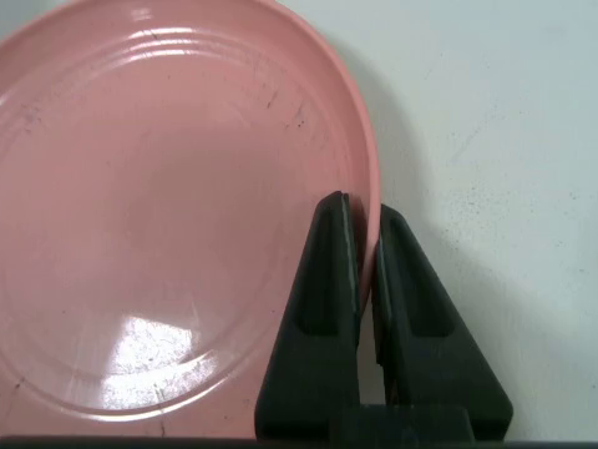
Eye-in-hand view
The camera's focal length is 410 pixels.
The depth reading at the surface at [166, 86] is 17.1 cm.
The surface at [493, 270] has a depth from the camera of 13.3 cm.
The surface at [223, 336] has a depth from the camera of 13.4 cm.
